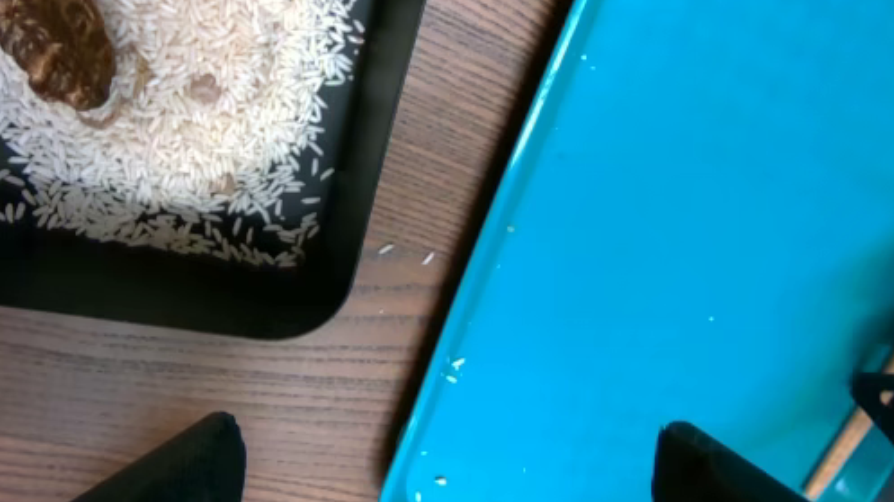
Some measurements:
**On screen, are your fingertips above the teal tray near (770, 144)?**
No.

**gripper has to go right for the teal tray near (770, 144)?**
Yes

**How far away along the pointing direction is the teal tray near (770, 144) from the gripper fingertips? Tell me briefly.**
184 mm ahead.

